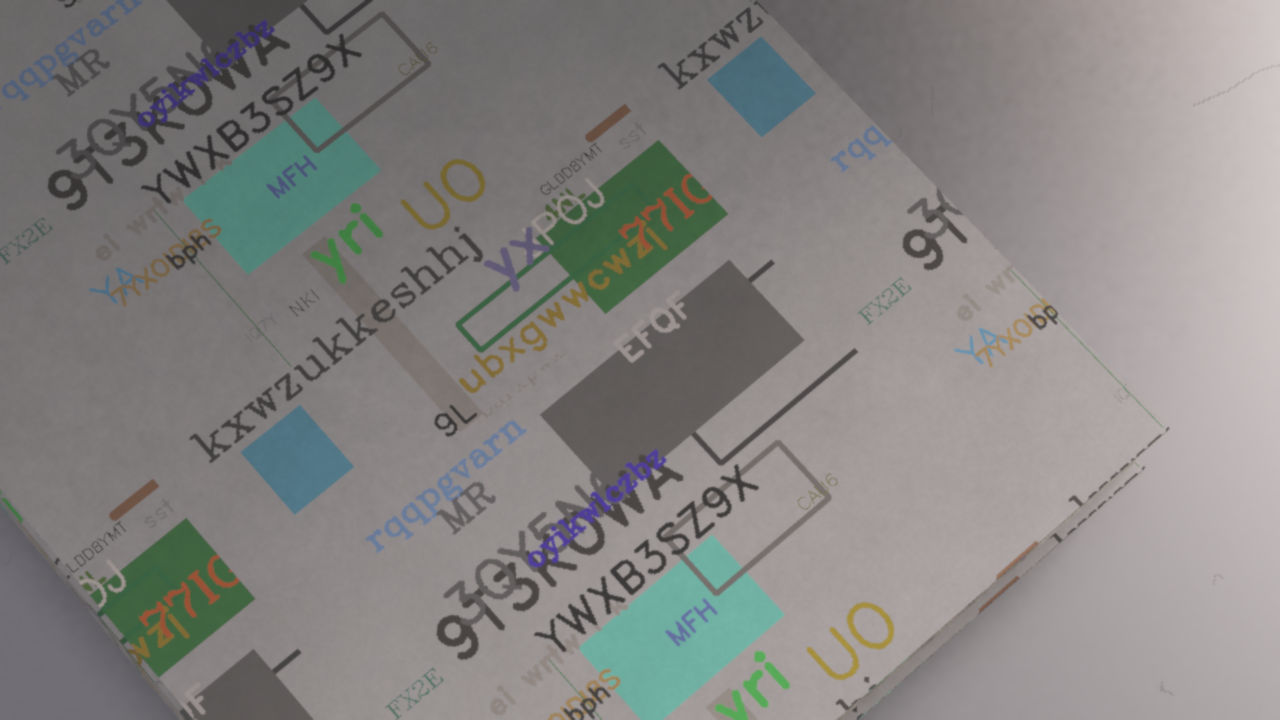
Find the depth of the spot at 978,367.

roughly 55.2 cm

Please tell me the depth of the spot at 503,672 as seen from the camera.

roughly 53.2 cm

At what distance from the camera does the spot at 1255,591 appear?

roughly 56.6 cm

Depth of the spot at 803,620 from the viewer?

roughly 53.6 cm

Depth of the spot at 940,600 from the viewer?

roughly 53.8 cm

